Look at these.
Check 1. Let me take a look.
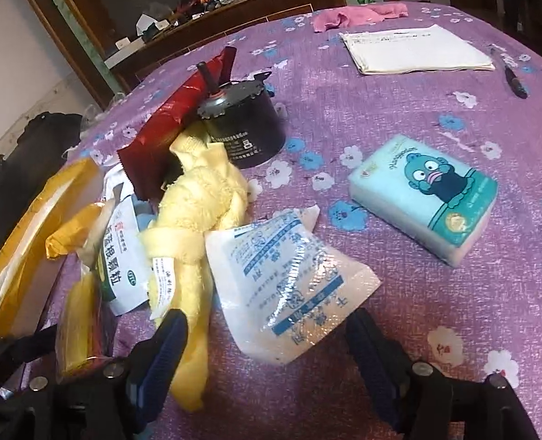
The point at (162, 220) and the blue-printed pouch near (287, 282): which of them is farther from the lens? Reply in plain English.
The point at (162, 220) is the more distant one.
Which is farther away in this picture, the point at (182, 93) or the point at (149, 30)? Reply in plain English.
The point at (149, 30) is farther.
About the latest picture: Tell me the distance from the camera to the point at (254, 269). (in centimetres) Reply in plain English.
Close to 13.0 centimetres.
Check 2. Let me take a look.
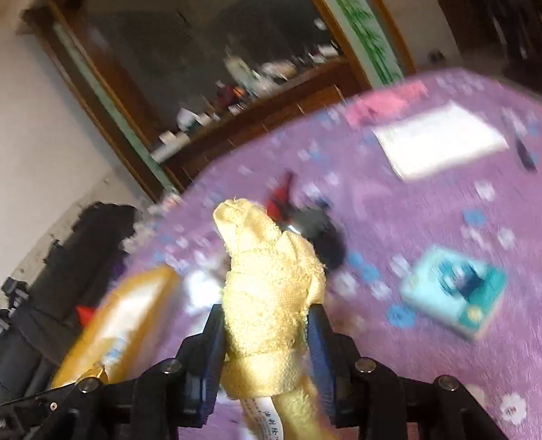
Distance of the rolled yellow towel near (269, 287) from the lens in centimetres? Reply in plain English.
It's 11.1 centimetres away.
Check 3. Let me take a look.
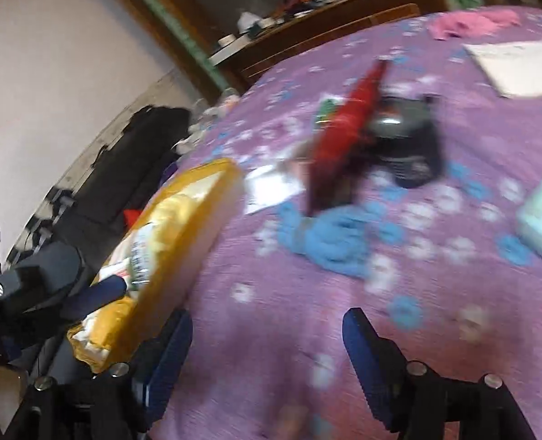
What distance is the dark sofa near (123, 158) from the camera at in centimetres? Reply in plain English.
127.3 centimetres or so.
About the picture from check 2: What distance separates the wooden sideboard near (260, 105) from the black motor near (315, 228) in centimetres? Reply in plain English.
Somewhere around 116.7 centimetres.
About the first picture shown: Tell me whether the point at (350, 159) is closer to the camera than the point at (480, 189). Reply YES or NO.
NO
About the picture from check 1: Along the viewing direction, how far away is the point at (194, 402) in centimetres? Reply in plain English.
I'd say 10.8 centimetres.
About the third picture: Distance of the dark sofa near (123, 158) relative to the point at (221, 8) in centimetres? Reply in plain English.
Roughly 103.1 centimetres in a straight line.
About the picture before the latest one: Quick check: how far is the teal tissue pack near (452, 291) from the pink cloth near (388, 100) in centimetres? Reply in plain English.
Close to 50.9 centimetres.
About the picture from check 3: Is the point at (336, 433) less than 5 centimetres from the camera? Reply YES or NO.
NO
